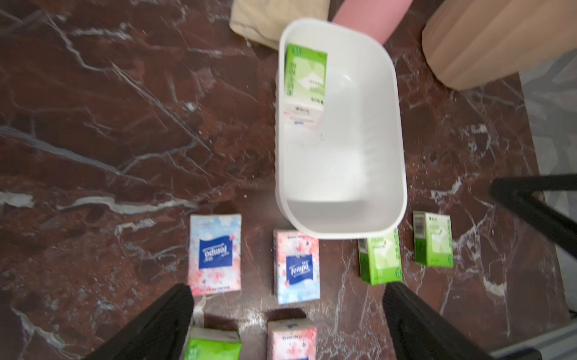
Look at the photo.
> I'm curious how long the white storage box @ (341, 179) is.
24.6 centimetres
